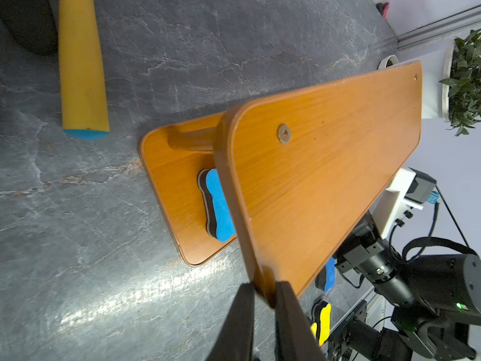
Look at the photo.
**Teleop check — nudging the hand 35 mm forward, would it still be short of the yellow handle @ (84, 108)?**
Yes.

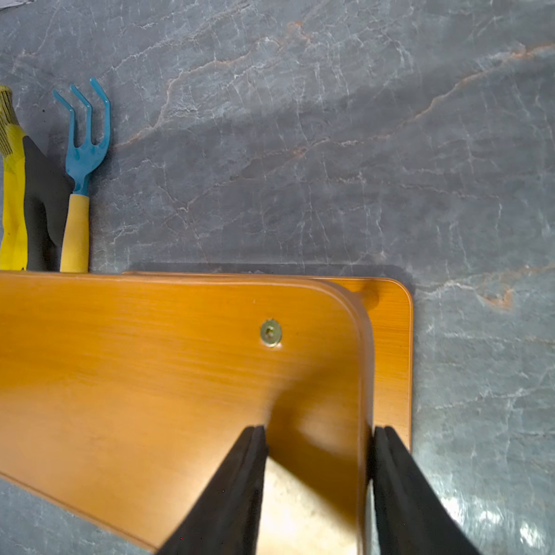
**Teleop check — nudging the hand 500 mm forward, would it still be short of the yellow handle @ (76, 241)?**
No.

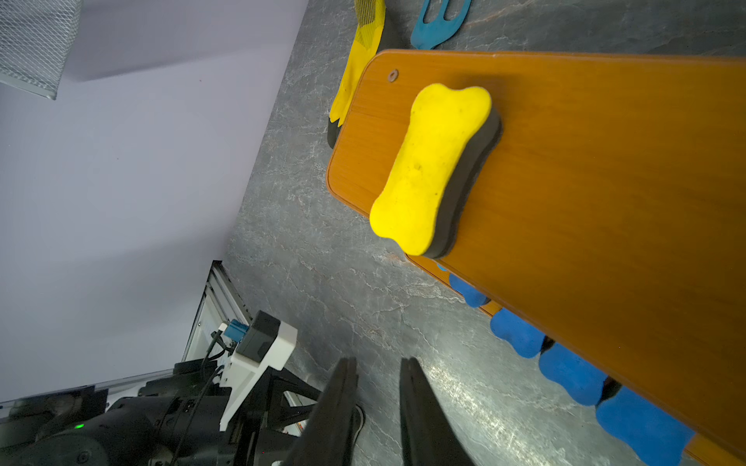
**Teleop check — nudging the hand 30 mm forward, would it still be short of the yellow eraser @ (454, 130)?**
Yes.

